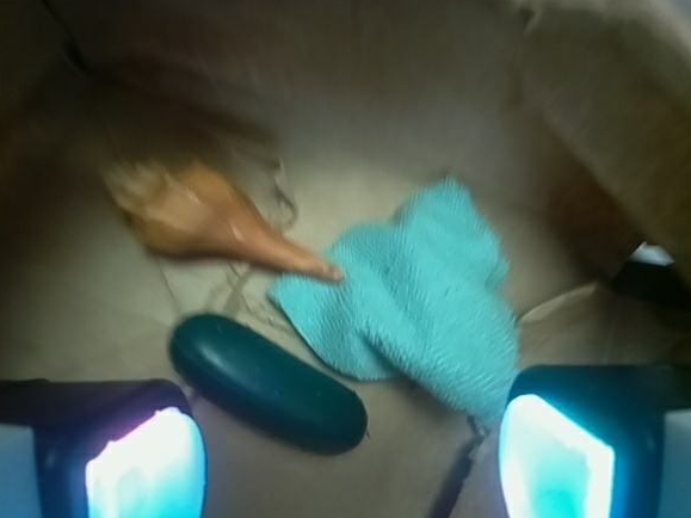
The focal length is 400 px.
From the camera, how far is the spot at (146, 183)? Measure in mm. 122 mm
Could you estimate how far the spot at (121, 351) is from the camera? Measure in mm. 130 mm
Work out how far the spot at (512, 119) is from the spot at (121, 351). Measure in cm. 16.0 cm
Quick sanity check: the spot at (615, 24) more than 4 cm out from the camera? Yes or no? yes
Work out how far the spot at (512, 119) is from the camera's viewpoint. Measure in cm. 14.1 cm
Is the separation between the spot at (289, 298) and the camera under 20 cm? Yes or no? yes
